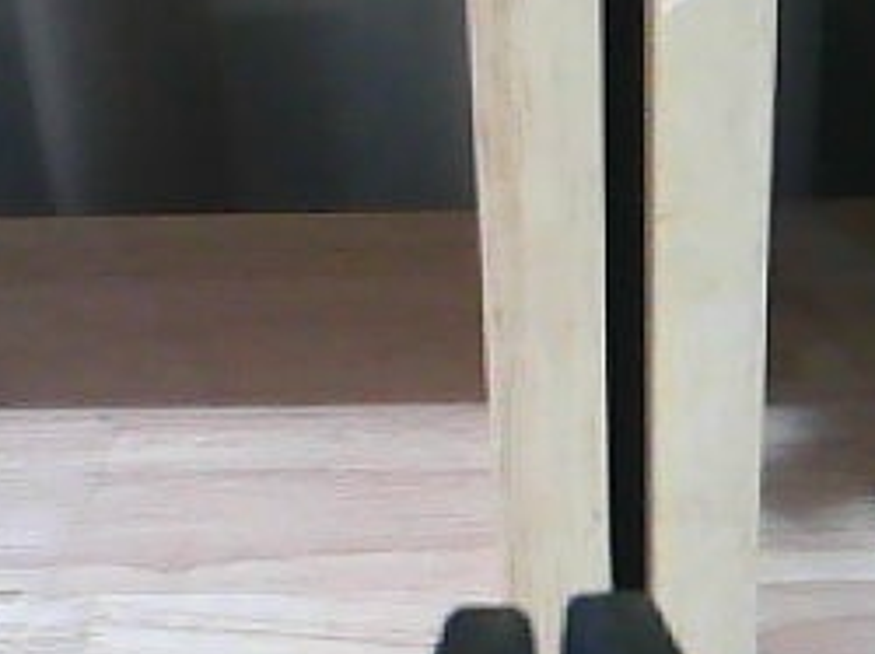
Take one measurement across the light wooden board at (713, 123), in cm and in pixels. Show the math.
Actual size: about 1.8 cm
Endpoints: (645, 123), (771, 124)
Size in pixels = sqrt((771 - 645)^2 + (124 - 123)^2) = 126 px
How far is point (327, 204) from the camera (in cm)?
67.3
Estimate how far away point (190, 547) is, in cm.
41.4
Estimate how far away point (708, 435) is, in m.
0.27
